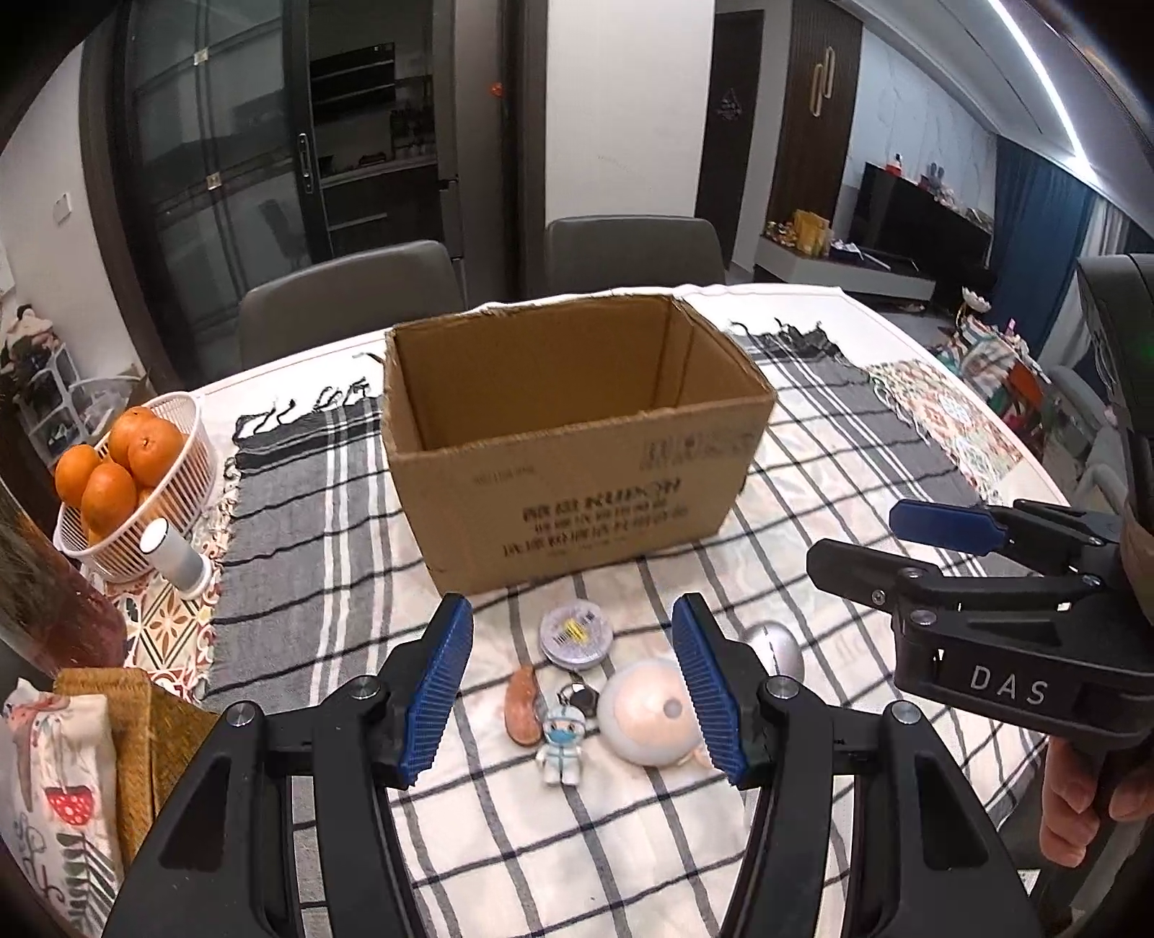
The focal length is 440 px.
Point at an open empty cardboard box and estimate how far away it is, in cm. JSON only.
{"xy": [577, 462], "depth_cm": 23.7}
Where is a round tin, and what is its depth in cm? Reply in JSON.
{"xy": [577, 633], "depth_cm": 28.4}
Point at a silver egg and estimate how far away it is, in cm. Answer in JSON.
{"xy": [774, 646], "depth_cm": 26.6}
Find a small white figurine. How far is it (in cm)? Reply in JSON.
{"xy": [564, 744], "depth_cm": 23.2}
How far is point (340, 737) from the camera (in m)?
0.07
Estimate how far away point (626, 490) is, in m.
0.27
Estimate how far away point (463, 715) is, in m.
0.26
